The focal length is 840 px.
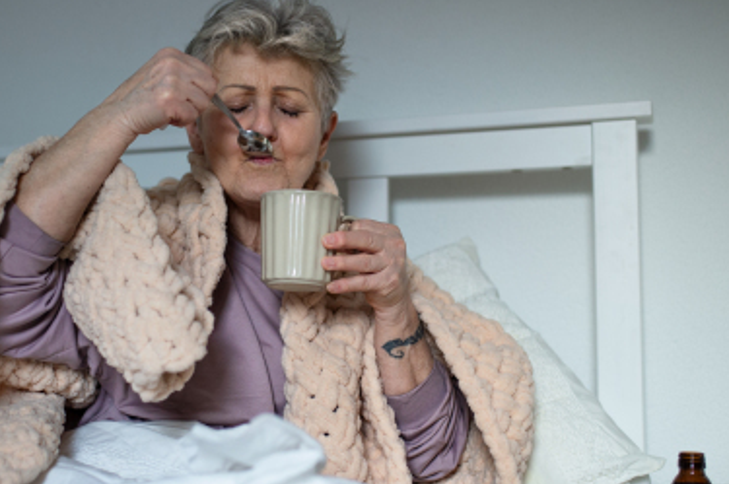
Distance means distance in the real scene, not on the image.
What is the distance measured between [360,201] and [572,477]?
0.60 meters

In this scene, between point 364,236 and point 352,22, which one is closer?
point 364,236

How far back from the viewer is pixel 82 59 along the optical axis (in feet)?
5.58

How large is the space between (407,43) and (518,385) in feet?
2.49

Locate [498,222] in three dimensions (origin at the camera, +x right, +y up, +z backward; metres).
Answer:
(0.24, 0.03, -1.54)

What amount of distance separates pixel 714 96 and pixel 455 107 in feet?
1.40

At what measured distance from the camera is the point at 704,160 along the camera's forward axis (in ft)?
4.79

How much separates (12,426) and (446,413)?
0.52 meters

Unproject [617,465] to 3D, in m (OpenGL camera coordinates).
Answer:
(0.32, -0.28, -1.09)

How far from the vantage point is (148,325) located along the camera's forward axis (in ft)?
2.70

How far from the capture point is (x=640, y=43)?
1503mm

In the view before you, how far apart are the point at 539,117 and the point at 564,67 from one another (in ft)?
0.61

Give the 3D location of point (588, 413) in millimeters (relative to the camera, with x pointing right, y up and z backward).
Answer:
(299, -231, -1163)

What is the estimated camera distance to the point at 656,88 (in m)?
1.49

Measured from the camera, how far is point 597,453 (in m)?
1.10

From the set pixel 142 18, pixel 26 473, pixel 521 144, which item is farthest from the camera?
pixel 142 18

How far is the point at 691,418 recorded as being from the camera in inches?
56.2

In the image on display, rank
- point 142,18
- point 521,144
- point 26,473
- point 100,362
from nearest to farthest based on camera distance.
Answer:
point 26,473, point 100,362, point 521,144, point 142,18

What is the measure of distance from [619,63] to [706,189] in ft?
0.86

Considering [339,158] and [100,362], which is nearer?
[100,362]

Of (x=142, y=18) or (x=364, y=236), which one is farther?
(x=142, y=18)

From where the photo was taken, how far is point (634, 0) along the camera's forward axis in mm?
1510

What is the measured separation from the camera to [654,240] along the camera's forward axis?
4.80ft
